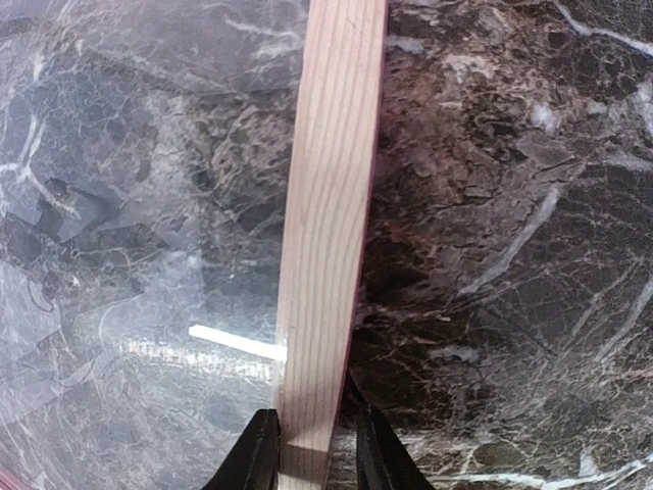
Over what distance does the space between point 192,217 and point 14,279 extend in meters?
0.12

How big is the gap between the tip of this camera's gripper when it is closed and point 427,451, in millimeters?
41

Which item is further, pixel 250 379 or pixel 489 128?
pixel 250 379

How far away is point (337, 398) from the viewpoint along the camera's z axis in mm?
91

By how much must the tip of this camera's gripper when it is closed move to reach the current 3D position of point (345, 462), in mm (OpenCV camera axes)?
(9, 24, 12)

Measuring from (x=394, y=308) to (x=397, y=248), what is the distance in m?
0.02

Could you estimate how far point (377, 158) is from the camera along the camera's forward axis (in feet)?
0.29

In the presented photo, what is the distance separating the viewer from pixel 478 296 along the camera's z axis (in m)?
0.09

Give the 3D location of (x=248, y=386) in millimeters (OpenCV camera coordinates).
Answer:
(-23, 46, 108)

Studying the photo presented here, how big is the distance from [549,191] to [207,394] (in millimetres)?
127

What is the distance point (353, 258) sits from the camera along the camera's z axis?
0.278 ft

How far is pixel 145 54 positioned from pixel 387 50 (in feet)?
0.26

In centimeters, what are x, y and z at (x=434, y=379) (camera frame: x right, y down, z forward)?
(3.5, 4.0, 9.6)

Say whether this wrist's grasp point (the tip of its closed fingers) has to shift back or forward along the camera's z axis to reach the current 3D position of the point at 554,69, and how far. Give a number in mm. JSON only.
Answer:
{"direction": "back", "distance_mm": 18}

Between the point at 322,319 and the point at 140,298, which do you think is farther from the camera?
the point at 140,298

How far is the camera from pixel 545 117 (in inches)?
3.10

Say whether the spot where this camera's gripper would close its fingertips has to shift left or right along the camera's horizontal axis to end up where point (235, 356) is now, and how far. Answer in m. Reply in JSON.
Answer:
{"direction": "left", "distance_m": 0.027}

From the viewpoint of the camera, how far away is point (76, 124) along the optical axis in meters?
0.11

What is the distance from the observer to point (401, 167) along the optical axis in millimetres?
89

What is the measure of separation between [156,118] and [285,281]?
67 mm

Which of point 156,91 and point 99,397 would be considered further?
point 99,397

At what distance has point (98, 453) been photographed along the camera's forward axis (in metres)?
0.13

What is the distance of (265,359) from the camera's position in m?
0.10

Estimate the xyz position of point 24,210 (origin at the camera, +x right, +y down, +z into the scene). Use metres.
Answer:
(-0.133, -0.016, 0.120)

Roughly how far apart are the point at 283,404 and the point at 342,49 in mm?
97
